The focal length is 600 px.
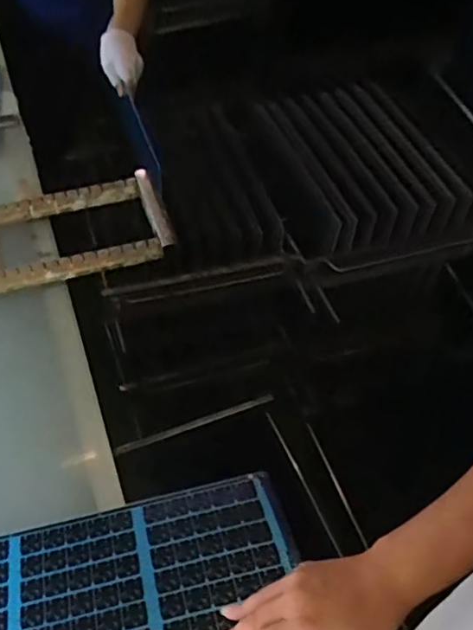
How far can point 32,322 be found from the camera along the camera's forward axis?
85.9cm

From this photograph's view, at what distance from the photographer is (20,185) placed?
110.0 cm

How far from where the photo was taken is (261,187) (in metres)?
1.391

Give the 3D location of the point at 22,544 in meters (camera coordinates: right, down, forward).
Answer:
(-0.233, 0.250, 0.592)

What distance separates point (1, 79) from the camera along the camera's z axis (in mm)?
1230

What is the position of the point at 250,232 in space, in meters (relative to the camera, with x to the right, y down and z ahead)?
(0.018, -0.150, 1.312)

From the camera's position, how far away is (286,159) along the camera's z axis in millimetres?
1413

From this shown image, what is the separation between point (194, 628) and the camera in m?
0.496

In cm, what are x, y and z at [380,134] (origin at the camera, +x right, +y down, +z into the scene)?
(31.1, -37.9, 152.1)

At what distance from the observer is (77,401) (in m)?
0.786

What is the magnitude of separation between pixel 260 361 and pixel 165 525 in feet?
2.980

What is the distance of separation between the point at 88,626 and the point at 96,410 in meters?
0.291

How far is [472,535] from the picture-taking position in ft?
1.368

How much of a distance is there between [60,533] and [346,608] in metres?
0.326

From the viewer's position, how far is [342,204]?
1.320 meters
